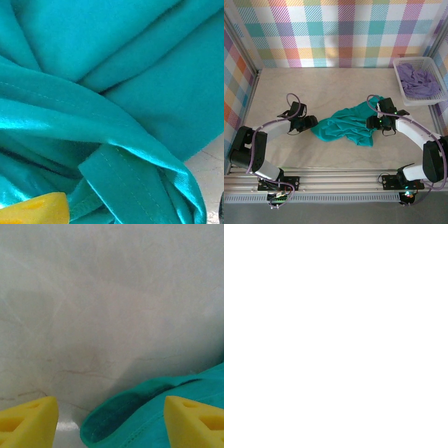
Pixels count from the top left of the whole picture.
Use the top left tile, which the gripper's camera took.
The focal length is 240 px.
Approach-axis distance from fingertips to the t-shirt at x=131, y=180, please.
1.1 centimetres.

